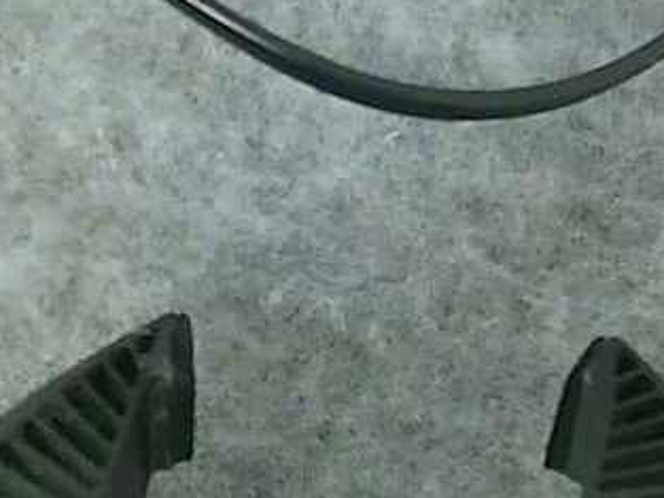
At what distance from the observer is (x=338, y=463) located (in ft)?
0.434

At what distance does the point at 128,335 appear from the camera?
12.1 centimetres

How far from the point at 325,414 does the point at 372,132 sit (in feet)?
0.131

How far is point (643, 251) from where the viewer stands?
142mm

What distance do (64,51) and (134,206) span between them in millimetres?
24

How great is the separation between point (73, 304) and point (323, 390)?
3.6 cm

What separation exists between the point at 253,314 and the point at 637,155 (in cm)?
6.1

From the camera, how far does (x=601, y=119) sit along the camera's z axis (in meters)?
0.142

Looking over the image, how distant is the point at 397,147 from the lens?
13.6 centimetres

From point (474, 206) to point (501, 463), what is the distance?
3.6 cm

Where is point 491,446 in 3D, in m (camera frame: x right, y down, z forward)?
(0.022, 0.027, 0.136)

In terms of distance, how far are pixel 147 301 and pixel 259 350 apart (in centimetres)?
1.7

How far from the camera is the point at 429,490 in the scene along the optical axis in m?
0.134

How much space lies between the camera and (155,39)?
131 millimetres

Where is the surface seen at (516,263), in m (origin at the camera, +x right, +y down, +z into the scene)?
(0.026, 0.002, 0.138)

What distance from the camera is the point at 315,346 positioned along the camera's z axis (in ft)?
0.435

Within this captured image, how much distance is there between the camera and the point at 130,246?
129 millimetres

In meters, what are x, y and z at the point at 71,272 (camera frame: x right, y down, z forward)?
(-0.035, 0.003, 0.127)
